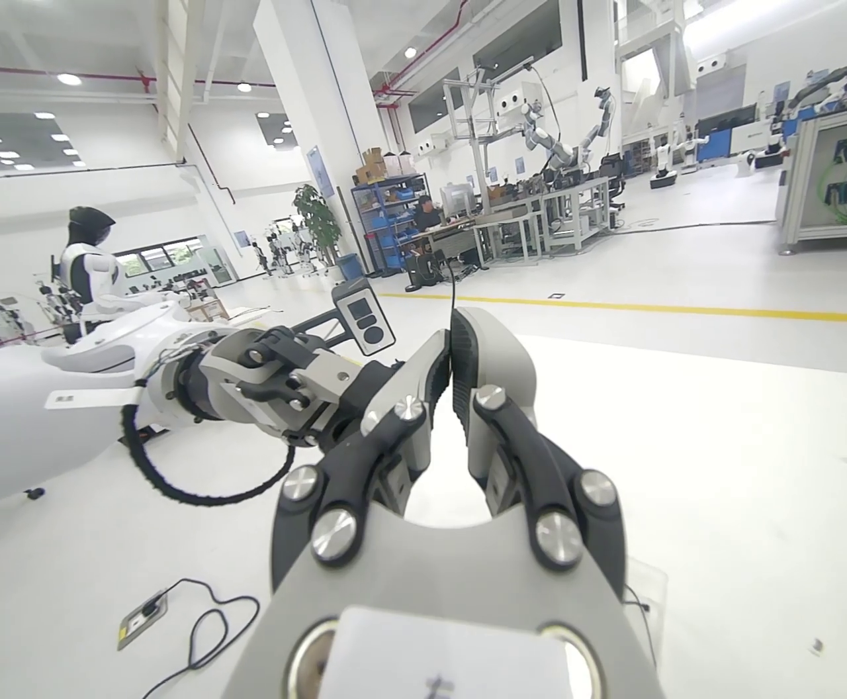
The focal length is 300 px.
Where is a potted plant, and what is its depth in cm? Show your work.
Pixel: (310, 204)
Endpoints: (300, 187), (335, 249)
Apparent span = √((335 − 300)² + (249 − 187)²) = 71 px
Actual span ≈ 123.5 cm
Depth = focal length × actual span / apparent span = 300 × 123.5 / 71 = 521.8 cm
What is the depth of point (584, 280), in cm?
291.9
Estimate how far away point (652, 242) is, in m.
3.438
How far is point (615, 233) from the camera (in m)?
4.148
